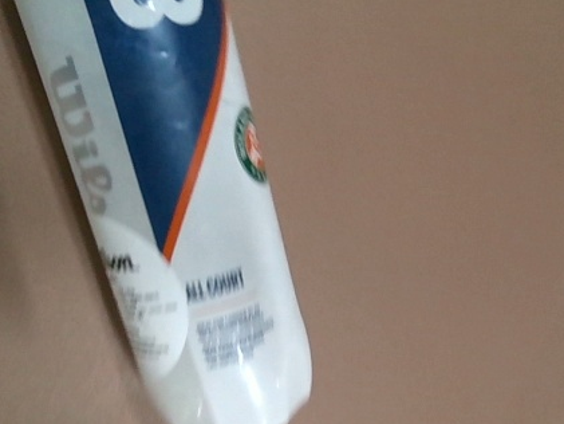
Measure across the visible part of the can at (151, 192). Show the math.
Actual size ≈ 7.4 cm
Endpoints: (87, 214), (261, 155)
Size in pixels = √((261 − 87)² + (214 − 155)²) = 184 px
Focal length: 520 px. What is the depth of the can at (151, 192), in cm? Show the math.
Depth = focal length × actual size / size in pixels = 520 × 7.4 / 184 = 20.9 cm
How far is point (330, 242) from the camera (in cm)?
30.0
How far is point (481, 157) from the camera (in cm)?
34.4
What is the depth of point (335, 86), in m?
0.29
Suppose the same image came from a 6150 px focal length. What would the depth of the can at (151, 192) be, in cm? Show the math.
Depth = focal length × actual size / size in pixels = 6150 × 7.4 / 184 = 247.3 cm
